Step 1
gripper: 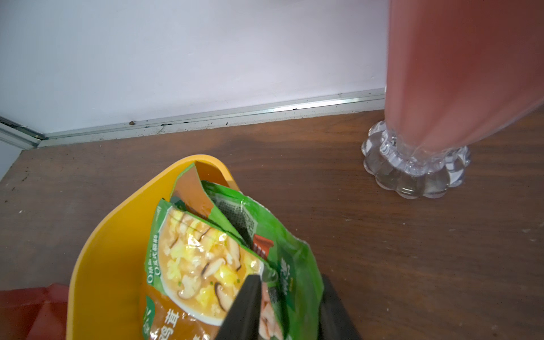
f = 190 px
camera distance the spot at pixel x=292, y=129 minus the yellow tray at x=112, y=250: 7.8 cm
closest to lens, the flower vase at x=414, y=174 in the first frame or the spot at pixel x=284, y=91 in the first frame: the flower vase at x=414, y=174 in the first frame
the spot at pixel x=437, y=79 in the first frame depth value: 9.3 cm
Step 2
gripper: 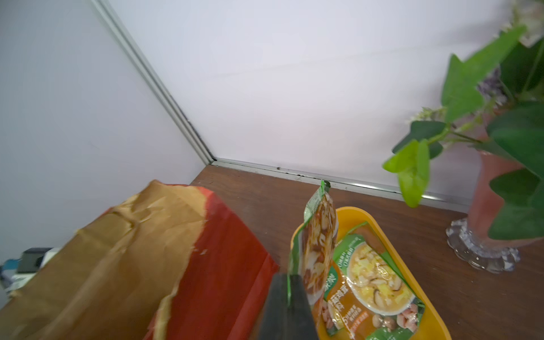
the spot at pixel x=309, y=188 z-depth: 53.1 cm
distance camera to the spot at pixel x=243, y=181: 63.4 cm
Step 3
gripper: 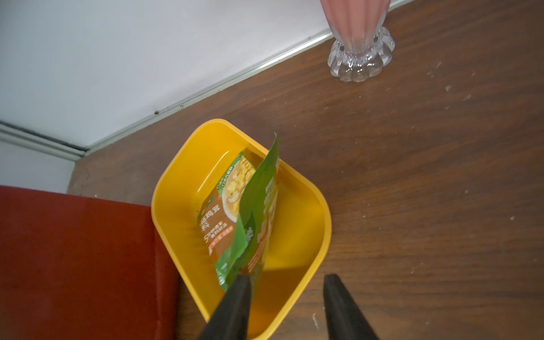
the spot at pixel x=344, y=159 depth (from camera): 25.6 cm
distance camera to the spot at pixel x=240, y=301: 7.8 cm
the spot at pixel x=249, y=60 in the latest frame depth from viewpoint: 39.2 cm
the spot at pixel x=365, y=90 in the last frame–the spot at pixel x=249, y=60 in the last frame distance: 24.1 cm
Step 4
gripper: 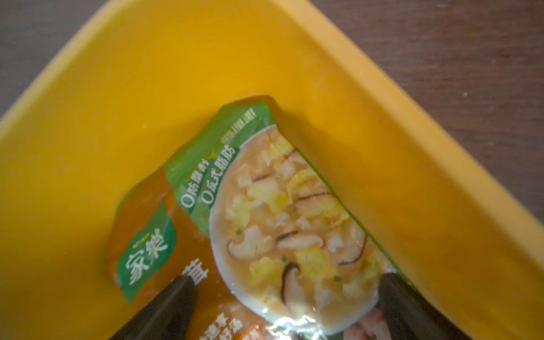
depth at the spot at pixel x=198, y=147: 9.5 cm
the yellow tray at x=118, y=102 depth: 8.2 cm
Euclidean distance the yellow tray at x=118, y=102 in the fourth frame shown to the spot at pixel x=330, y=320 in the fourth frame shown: 13.2 cm
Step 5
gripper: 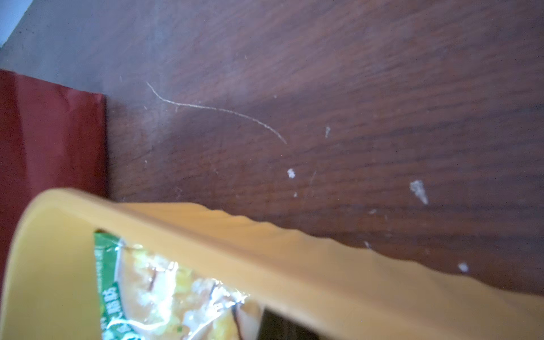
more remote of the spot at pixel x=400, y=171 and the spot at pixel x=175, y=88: the spot at pixel x=175, y=88
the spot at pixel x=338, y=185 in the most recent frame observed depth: 9.1 cm
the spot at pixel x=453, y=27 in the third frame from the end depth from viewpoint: 25.8 cm
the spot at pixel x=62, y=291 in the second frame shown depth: 21.7 cm
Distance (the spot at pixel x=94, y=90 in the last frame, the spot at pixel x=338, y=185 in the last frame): 24.2 cm
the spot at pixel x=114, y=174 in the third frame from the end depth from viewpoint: 46.3 cm
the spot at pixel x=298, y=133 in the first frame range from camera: 25.4 cm
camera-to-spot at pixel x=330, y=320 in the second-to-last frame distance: 8.9 cm
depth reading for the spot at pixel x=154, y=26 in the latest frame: 15.3 cm
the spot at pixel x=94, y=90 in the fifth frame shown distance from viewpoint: 18.6 cm
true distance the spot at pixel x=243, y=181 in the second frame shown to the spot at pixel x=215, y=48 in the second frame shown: 35.8 cm
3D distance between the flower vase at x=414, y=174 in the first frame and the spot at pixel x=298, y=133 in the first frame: 13.4 cm
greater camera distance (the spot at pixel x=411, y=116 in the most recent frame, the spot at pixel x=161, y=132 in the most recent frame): the spot at pixel x=161, y=132 in the most recent frame
